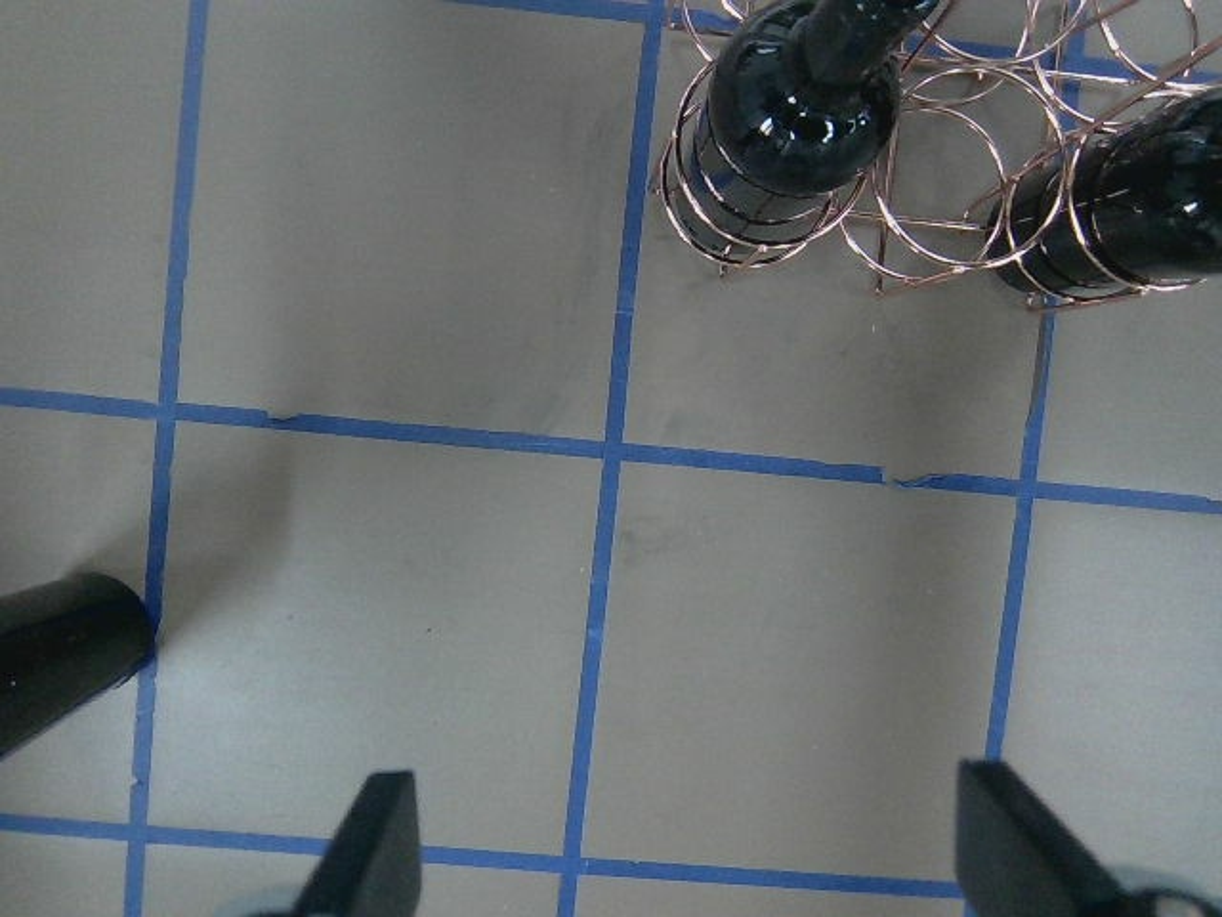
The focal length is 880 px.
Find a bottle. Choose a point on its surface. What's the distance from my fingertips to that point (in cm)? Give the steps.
Where the fingertips would meet: at (681, 784), depth ≈ 16.0 cm
Bottle: at (799, 109), depth ≈ 31.7 cm
Ahead = object depth - fingertip depth = 31.7 - 16.0 = 15.7 cm
Right of the fingertips ≈ 5.3 cm
Down from the fingertips ≈ -18.3 cm
Distance = √(ahead² + right² + down²) = √(15.7² + 5.3² + (-18.3)²) = 24.7 cm
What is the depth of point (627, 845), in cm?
50.6
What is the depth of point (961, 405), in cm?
49.8
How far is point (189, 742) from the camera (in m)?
0.493
